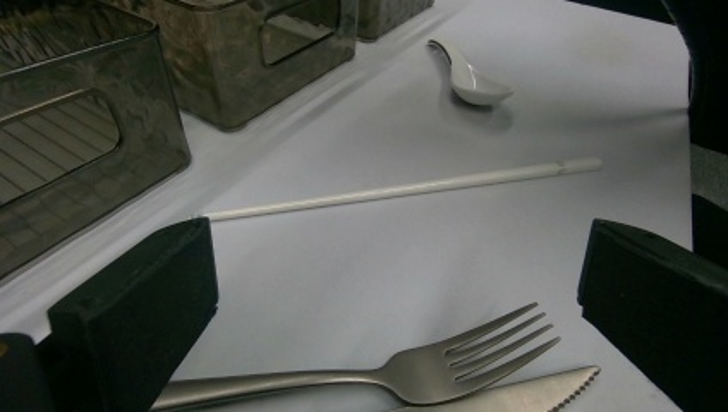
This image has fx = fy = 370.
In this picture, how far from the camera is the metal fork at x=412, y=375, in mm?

142 millimeters

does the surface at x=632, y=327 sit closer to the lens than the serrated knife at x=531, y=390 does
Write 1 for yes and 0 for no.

1

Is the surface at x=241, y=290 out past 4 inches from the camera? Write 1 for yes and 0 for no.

1

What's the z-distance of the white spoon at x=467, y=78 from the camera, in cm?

29.0 centimeters

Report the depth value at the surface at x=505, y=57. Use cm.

35.3 centimeters

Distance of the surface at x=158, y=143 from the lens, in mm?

192 millimeters

